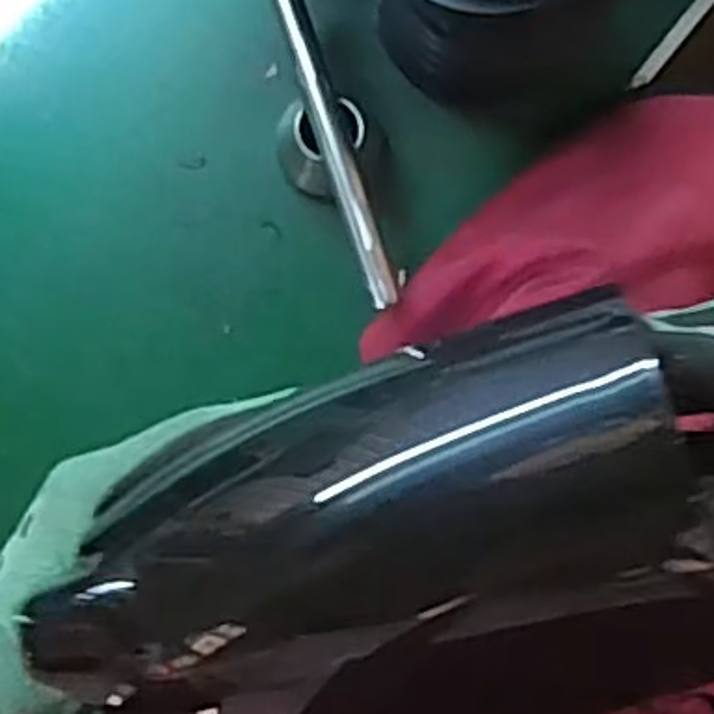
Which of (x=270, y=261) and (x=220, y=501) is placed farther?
(x=270, y=261)

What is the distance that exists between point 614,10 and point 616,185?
0.155 m

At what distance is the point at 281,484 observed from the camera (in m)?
0.363

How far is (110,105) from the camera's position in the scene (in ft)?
2.072

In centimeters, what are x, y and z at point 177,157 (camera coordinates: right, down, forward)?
(-10.5, -12.0, 63.4)

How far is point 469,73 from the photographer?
0.607m

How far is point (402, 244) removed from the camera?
0.631 metres

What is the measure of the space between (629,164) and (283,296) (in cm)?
22.5

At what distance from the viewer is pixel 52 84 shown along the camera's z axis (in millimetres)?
631

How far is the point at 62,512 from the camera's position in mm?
379

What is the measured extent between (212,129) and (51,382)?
0.572ft

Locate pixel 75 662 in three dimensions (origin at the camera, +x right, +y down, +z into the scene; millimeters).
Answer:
(-77, 84, 308)

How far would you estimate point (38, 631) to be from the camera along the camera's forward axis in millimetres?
311

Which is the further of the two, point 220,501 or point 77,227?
point 77,227

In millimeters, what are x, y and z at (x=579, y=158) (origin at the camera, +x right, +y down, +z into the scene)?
(118, -106, 546)

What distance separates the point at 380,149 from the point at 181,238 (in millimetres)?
129

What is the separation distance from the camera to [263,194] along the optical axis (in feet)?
2.088

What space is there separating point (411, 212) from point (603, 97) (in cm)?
14.1

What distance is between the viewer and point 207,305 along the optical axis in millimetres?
640

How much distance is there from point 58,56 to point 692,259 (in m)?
0.385

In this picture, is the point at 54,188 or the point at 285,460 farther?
the point at 54,188
